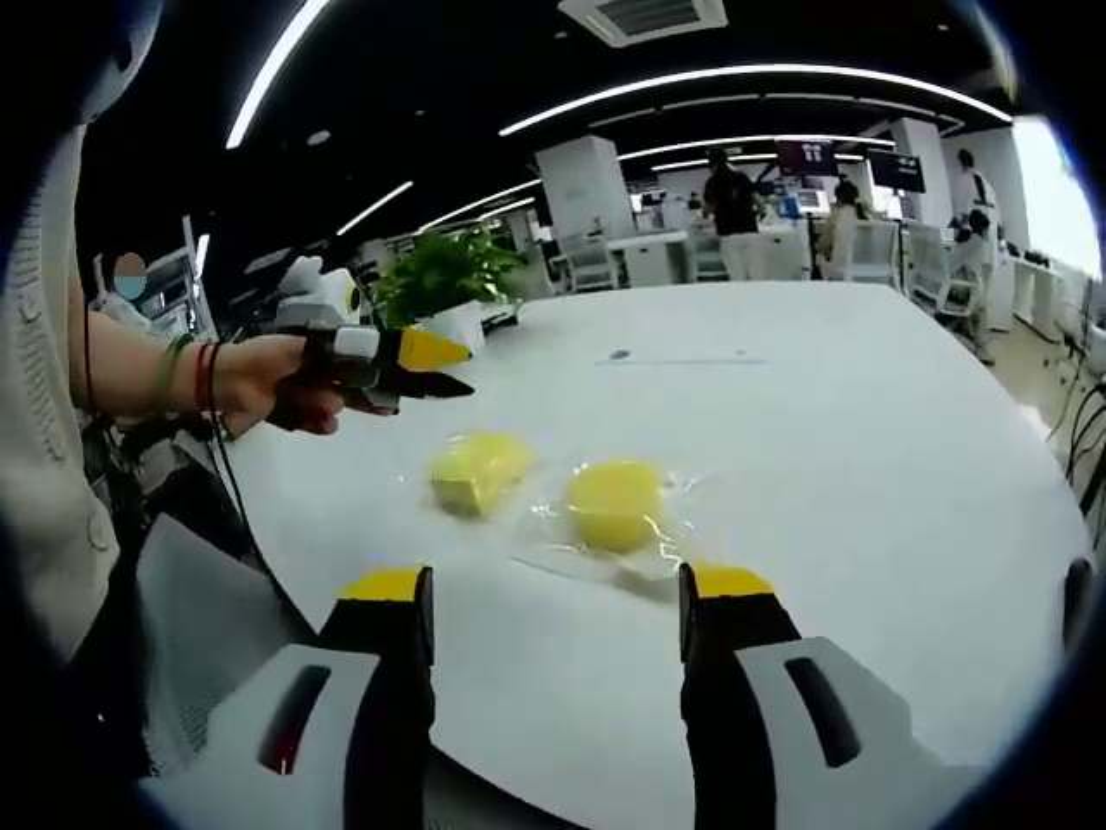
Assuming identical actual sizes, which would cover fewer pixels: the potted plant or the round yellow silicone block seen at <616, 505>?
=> the potted plant
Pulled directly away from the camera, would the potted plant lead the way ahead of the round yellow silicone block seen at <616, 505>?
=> yes
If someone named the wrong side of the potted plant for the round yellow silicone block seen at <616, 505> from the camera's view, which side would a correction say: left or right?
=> right
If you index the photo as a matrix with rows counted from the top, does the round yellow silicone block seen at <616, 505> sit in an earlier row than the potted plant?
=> no
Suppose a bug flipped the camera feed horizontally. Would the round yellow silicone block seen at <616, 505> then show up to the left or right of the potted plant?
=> left
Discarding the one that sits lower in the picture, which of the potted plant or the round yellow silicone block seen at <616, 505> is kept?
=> the potted plant
